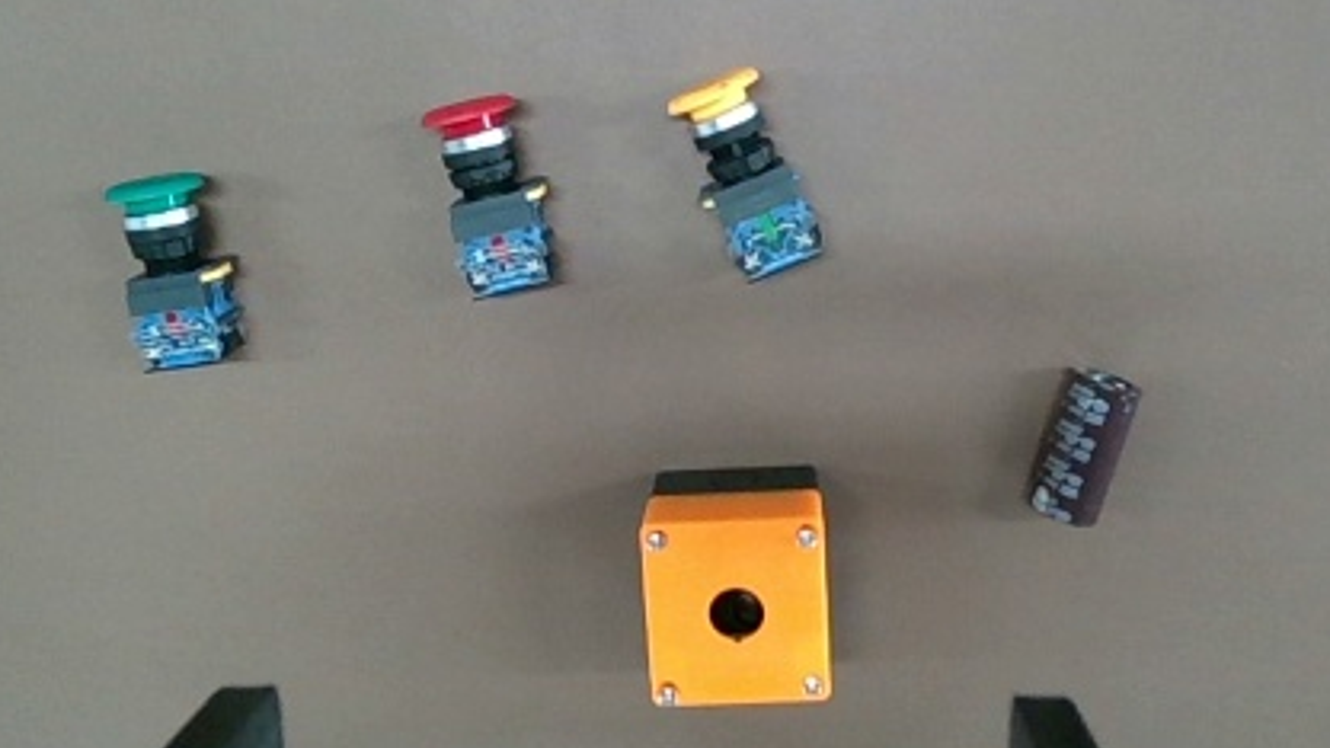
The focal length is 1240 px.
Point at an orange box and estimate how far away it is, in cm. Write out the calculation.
Location: (736, 592)
Edge pixels: (731, 472), (739, 702)
Size in the image = sqrt((739 - 731)**2 + (702 - 472)**2) = 230 px
Physical size ~ 9.2 cm
Depth = focal length * physical size / size in the image = 1240 * 9.2 / 230 = 49.6 cm
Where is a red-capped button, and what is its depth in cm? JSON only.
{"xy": [481, 113], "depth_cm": 48.6}
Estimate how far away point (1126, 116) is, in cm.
51.0
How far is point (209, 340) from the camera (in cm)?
51.1
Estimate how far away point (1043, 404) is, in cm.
53.5
